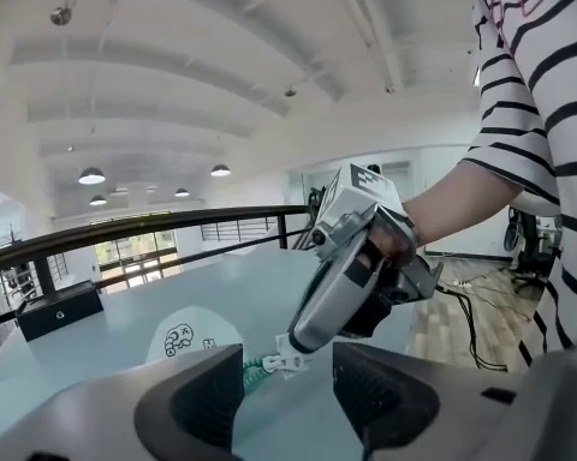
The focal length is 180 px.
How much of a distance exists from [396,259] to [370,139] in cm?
468.9

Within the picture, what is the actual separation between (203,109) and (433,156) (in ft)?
17.925

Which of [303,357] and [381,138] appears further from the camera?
[381,138]

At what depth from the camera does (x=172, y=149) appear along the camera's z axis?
4592 mm

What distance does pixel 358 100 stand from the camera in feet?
12.219

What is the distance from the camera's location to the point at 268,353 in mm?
226

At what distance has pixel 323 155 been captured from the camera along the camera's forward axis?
466.8 cm

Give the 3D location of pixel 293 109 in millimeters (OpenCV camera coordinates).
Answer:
(145, -3340, 4643)

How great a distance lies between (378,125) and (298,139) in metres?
2.099

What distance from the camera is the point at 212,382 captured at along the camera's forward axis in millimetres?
56

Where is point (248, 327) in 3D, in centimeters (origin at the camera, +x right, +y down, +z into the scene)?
(-7.4, 17.5, 29.7)

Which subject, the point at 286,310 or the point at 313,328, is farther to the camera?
the point at 286,310

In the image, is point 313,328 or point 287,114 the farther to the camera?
point 287,114

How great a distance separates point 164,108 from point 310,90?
10.838ft

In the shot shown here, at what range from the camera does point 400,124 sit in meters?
3.416

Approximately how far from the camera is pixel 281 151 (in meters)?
5.245

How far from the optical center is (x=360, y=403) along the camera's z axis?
57 mm
